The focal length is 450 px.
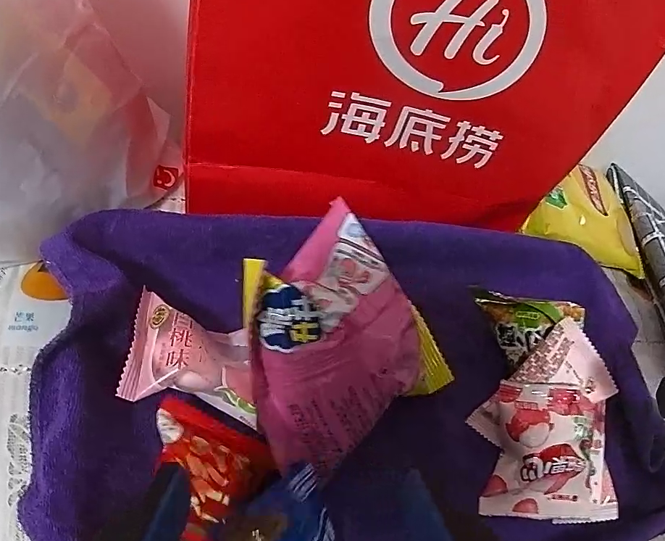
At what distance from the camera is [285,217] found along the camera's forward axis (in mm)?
231

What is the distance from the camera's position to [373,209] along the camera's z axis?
26.1 centimetres

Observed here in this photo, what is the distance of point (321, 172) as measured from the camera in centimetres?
23.9

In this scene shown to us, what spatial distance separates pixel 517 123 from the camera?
0.220m

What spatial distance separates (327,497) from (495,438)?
100 mm

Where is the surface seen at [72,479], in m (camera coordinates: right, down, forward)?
(-0.094, 0.071, 0.126)

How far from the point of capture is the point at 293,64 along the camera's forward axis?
0.185 meters

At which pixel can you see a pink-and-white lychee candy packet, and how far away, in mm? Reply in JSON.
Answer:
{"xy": [549, 446], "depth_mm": 188}

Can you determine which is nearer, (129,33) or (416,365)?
(416,365)

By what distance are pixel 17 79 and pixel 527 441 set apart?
0.278 m

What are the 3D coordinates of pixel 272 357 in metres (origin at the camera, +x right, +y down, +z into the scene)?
(-0.023, 0.033, 0.169)

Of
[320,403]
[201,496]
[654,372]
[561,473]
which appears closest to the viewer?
[201,496]

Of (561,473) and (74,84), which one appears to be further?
(561,473)

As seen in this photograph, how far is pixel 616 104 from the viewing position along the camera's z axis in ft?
0.673

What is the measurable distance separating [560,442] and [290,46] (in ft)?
0.725

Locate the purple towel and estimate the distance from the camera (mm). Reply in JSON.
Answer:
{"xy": [89, 377], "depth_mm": 154}

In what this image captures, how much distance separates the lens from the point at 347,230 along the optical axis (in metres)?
0.194

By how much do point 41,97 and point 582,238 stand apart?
1.215 ft

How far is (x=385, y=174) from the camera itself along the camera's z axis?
0.244m
